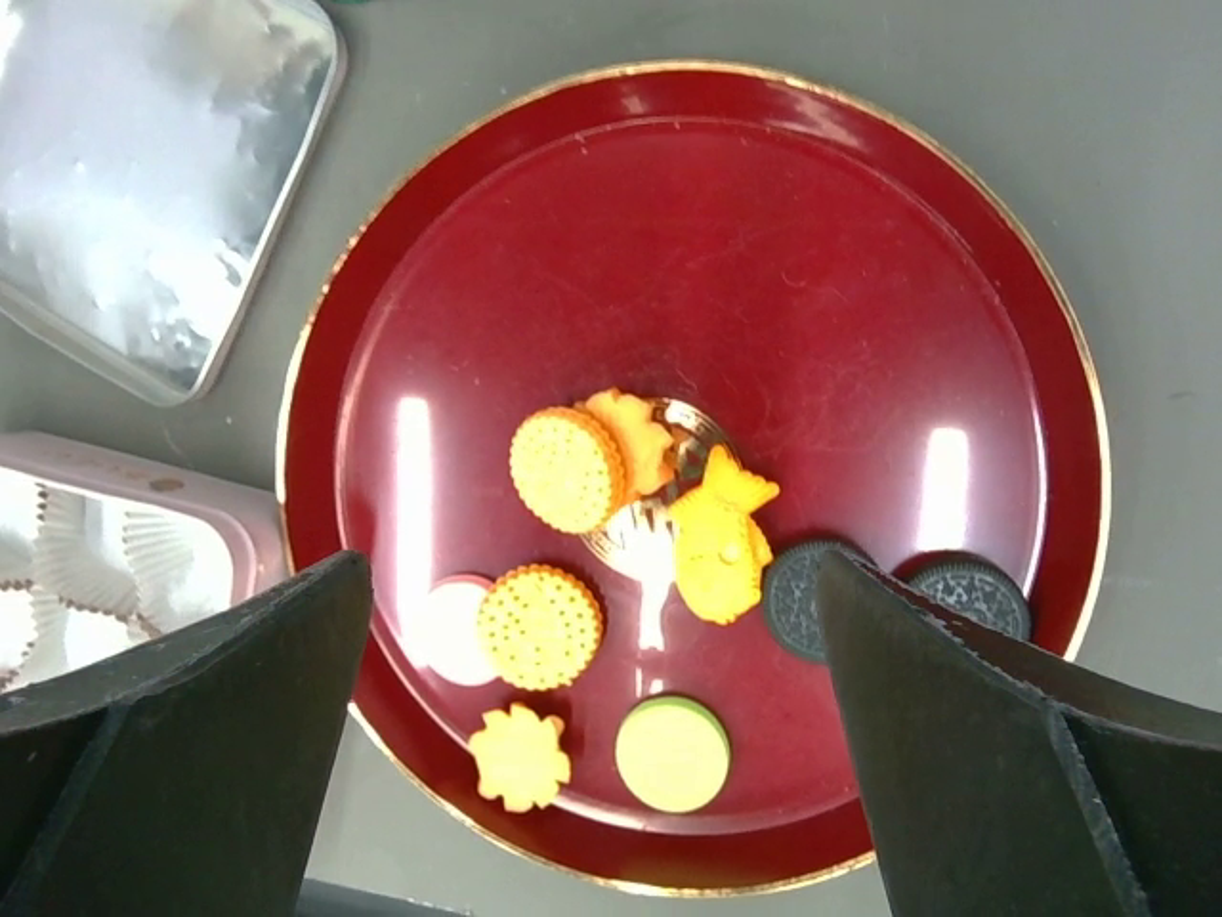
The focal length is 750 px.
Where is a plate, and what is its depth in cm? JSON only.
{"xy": [764, 213], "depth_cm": 27.3}
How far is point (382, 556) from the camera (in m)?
0.32
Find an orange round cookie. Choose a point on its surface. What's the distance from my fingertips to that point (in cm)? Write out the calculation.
Where the fingertips would meet: pixel (592, 566), depth ≈ 14.9 cm
Orange round cookie: pixel (568, 469), depth ≈ 27.5 cm
Ahead = object depth - fingertip depth = 27.5 - 14.9 = 12.6 cm
Right of the fingertips ≈ -1.2 cm
Down from the fingertips ≈ -1.9 cm
Total distance = √(ahead² + right² + down²) = √(12.6² + (-1.2)² + (-1.9)²) = 12.8 cm
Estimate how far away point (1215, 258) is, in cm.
24.6
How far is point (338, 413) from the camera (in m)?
0.32
